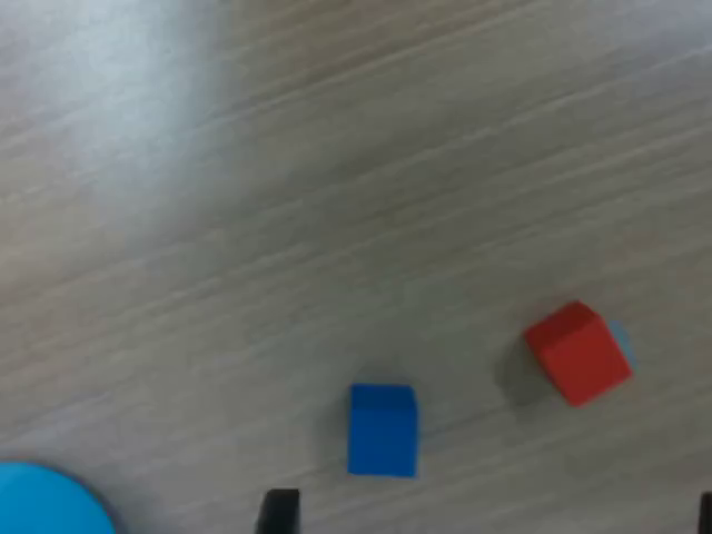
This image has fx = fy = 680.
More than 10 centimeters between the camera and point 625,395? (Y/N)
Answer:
Y.
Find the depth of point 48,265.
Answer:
About 26.1 centimeters.
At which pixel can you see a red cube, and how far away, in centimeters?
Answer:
577,352, 24.4 centimeters
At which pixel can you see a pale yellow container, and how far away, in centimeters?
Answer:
No pale yellow container in view.
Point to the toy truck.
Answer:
Toy truck not visible.
